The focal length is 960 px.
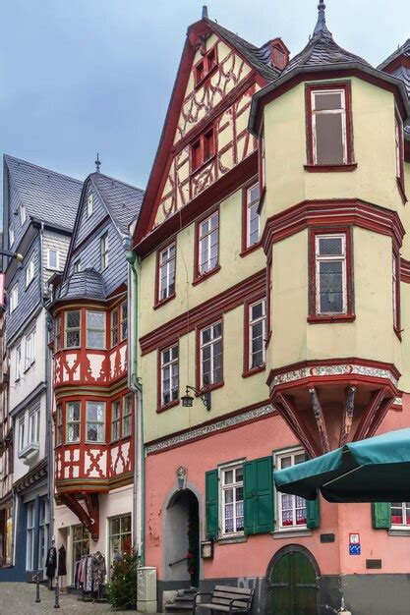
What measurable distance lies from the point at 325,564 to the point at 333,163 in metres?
7.85

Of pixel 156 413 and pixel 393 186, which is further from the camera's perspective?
pixel 156 413

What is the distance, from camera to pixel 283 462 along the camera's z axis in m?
20.3

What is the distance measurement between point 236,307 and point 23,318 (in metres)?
18.5

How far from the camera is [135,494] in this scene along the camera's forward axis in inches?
1037

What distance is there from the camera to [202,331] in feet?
79.7

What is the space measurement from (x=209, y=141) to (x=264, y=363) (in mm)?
7111

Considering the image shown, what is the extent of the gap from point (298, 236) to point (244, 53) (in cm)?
709

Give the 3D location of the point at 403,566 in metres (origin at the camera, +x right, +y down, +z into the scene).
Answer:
(3.76, 4.91, 18.22)

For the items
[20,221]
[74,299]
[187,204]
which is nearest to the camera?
[187,204]

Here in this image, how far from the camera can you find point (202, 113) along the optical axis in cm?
2567

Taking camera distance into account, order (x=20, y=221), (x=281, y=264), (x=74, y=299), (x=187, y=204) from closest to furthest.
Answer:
(x=281, y=264)
(x=187, y=204)
(x=74, y=299)
(x=20, y=221)

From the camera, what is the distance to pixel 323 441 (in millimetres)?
18281

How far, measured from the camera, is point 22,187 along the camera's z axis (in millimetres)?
43125

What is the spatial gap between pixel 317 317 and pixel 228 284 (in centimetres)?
503

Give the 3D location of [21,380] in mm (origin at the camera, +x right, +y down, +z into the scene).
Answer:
(-7513, 2993, 39312)

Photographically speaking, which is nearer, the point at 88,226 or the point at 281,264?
the point at 281,264

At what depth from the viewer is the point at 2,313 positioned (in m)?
47.2

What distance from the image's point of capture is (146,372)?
26.9 meters

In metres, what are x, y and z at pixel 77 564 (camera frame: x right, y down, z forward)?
(-3.99, 8.02, 30.00)

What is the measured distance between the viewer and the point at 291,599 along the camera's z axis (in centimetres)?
1897

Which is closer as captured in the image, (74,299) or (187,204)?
(187,204)

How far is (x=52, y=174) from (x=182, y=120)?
19.6 meters
